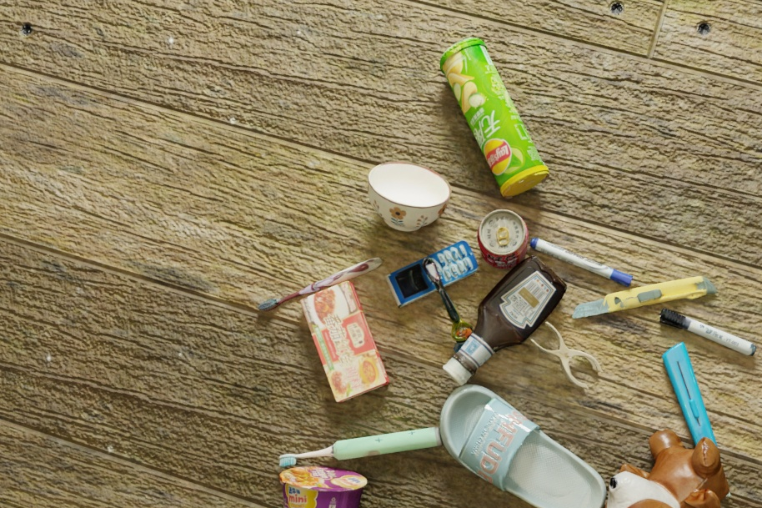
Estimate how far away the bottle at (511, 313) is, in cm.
101.7
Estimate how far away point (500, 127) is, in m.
1.014
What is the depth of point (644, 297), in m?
1.023
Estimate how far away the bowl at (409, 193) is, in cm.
104.0
